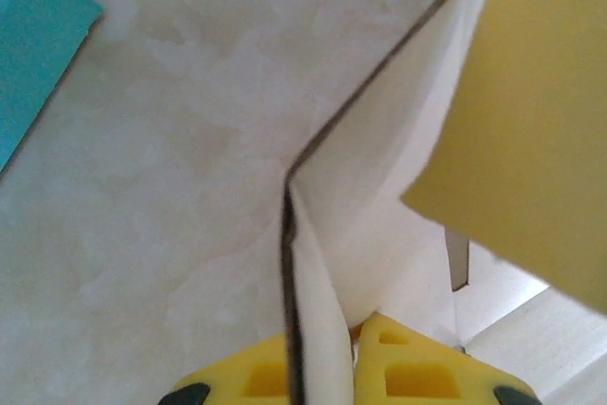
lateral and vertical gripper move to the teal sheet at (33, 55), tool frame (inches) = left: 4.4 / up: 1.8
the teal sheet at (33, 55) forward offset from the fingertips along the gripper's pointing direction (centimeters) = 8.5
